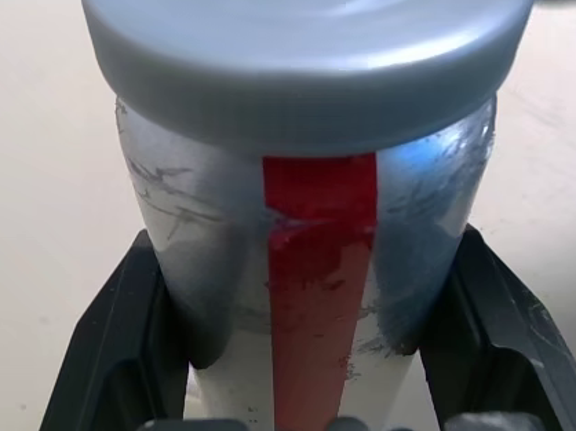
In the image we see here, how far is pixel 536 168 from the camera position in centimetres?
32.2

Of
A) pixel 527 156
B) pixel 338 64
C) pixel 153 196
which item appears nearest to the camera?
pixel 338 64

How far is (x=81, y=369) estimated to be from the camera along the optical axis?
0.286 feet

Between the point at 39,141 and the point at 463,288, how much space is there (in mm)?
289

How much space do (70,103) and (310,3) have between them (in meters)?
0.318

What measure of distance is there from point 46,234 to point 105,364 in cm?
20.7

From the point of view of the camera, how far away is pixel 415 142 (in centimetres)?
6.8

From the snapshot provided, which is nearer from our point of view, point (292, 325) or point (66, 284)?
point (292, 325)

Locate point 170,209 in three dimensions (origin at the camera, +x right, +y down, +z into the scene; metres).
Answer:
(-0.017, -0.001, 0.080)

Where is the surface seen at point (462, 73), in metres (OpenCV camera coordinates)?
(0.019, -0.016, 0.062)

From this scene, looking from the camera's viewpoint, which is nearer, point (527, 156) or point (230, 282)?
point (230, 282)

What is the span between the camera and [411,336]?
0.353ft

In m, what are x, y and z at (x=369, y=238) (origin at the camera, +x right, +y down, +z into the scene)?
(0.011, 0.003, 0.077)

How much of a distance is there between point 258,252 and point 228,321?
0.072ft

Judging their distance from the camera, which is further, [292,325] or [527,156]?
[527,156]

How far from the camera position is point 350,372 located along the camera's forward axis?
0.104 metres

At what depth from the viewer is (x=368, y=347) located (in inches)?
3.94

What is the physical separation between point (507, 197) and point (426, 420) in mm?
140

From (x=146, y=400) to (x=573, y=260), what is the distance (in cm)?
25.1

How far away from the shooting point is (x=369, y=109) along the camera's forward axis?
60mm

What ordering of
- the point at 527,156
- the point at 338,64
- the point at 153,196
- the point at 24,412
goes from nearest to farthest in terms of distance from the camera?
the point at 338,64, the point at 153,196, the point at 24,412, the point at 527,156

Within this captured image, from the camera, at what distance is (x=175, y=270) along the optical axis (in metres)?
0.093

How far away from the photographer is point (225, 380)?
4.38 inches
